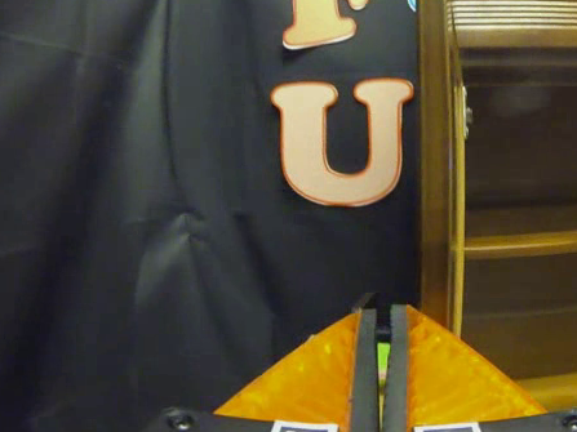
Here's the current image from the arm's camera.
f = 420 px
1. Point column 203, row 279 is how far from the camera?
Approximately 1.133 m
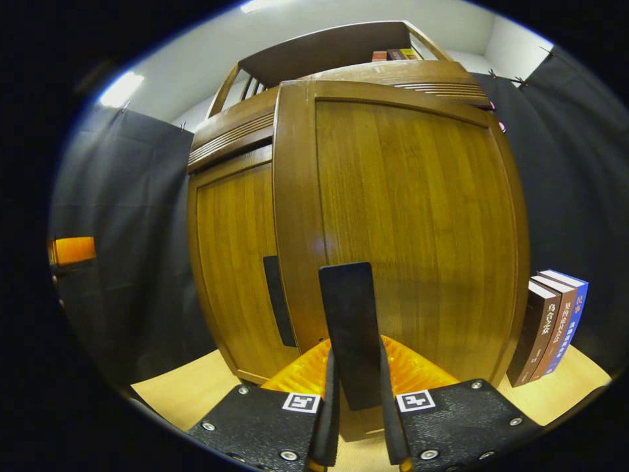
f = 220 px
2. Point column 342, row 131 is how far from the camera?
Approximately 0.158 m
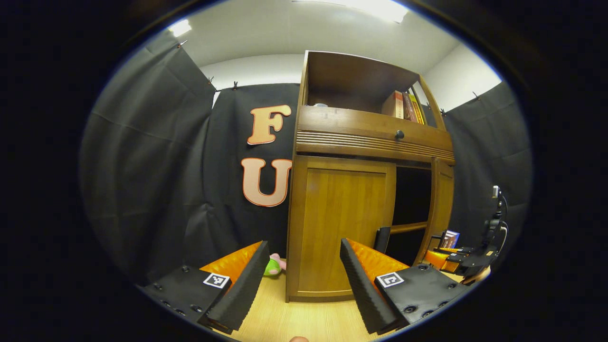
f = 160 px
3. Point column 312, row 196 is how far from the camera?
Approximately 0.337 m
